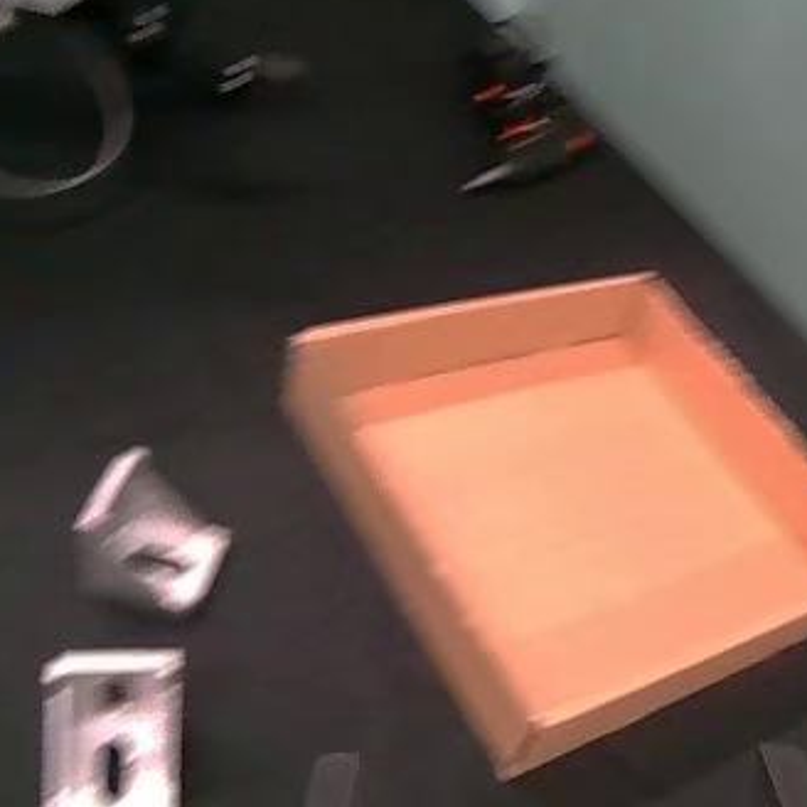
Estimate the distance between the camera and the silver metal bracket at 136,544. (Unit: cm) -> Approximately 35.9 centimeters.
